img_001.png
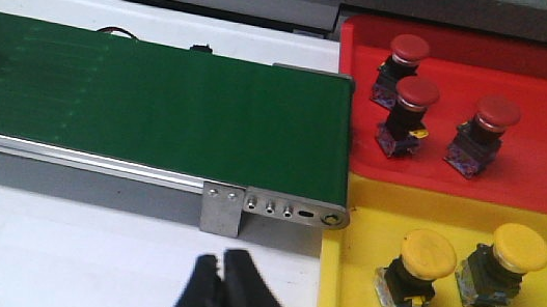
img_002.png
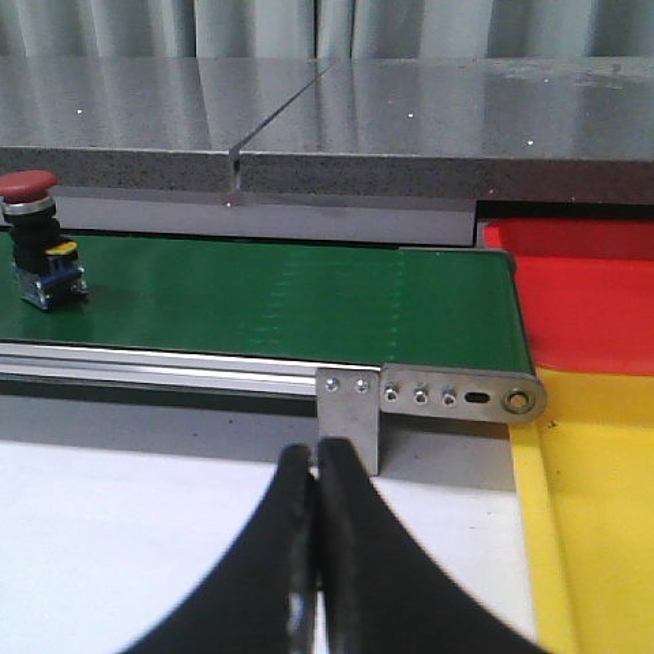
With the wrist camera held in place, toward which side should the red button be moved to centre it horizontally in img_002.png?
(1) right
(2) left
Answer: 1
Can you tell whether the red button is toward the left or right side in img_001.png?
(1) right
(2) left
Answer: 1
